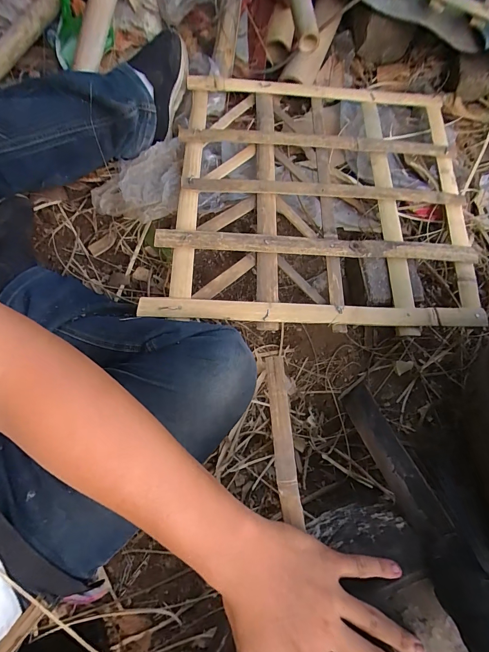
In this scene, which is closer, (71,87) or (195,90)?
(71,87)

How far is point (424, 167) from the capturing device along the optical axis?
0.656 m

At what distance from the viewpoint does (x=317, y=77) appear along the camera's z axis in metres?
0.805

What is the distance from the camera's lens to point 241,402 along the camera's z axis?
1.286 ft

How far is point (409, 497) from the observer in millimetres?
342

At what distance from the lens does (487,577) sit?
243 mm

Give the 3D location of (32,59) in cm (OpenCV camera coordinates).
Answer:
(-44.9, -56.2, 68.4)

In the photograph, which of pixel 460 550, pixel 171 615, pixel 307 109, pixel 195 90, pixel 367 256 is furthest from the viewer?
pixel 307 109

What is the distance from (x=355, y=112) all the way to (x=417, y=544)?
836 mm

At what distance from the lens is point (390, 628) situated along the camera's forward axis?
257 mm

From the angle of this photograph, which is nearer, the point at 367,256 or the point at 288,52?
the point at 367,256

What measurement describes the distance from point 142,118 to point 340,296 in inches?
18.90

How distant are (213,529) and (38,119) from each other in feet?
2.031

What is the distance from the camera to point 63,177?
0.555 m

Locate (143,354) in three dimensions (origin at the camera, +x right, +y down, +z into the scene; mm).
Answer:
(-124, 35, 404)

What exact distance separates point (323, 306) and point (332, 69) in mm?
720

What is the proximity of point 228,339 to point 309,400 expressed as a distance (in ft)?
0.667

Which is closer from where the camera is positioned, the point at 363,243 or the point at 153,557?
the point at 153,557

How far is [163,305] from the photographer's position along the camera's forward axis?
461mm

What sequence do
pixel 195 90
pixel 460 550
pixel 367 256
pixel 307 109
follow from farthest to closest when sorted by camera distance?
1. pixel 307 109
2. pixel 195 90
3. pixel 367 256
4. pixel 460 550

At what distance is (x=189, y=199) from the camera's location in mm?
547

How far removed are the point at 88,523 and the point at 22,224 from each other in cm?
48.6

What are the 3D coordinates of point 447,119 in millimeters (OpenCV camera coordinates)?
(491, -500, 780)
